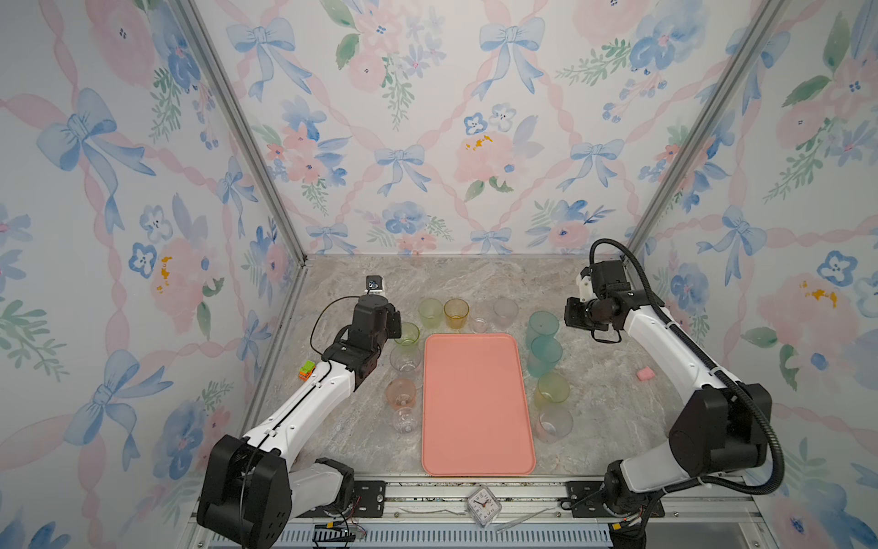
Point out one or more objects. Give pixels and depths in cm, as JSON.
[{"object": "yellow green cup", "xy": [555, 389], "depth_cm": 83.7}, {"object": "clear pinkish cup", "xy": [554, 423], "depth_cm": 86.5}, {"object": "amber yellow cup", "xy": [452, 307], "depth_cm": 104.7}, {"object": "small clear glass", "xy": [405, 421], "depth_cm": 86.8}, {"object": "pink rectangular tray", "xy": [476, 422], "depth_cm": 85.6}, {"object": "pink tinted glass", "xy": [400, 392], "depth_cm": 88.7}]
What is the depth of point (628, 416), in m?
0.887
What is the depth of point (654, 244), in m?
1.143
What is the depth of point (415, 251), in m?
1.276
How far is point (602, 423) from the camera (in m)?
0.872
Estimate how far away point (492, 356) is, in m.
0.977
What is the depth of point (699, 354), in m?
0.493
